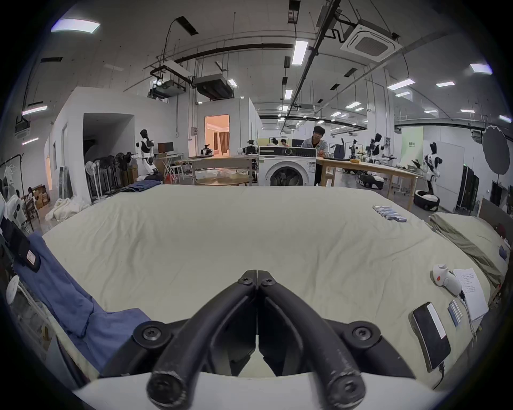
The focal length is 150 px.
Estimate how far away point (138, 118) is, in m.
3.402
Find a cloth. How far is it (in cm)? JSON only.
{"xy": [141, 185], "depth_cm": 91.2}
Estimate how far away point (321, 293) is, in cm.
25.1
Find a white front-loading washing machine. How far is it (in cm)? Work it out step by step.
Pixel: (282, 165)
Opposite edges: (258, 166), (315, 166)
Size in pixels = 315 - 258 = 57 px
Real size ≈ 57.8 cm
Depth = focal length · real size / size in pixels = 150 · 57.8 / 57 = 152.1 cm
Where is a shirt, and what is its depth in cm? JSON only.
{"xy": [307, 144], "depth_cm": 241.1}
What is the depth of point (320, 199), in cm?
75.4
